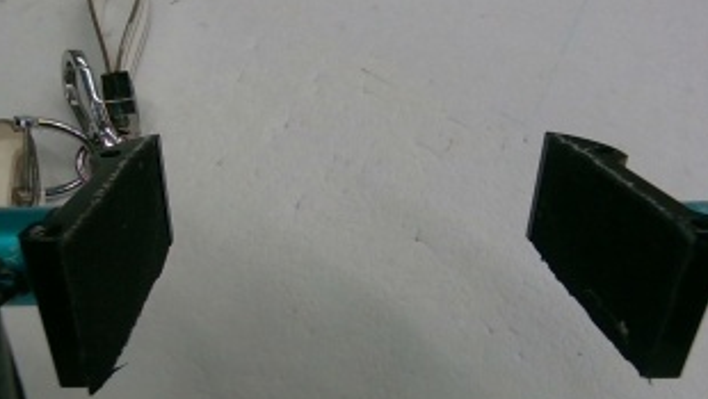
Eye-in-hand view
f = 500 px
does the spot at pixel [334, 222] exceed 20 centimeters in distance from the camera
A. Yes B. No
B
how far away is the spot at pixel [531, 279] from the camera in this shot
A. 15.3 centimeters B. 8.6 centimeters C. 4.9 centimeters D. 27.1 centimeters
A
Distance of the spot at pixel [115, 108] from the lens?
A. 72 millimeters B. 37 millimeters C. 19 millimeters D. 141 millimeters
D
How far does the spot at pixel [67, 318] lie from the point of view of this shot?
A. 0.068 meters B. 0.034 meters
A
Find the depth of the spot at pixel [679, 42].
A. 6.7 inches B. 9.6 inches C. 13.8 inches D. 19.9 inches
B
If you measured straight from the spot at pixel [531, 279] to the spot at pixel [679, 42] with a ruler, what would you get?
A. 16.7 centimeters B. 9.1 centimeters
A
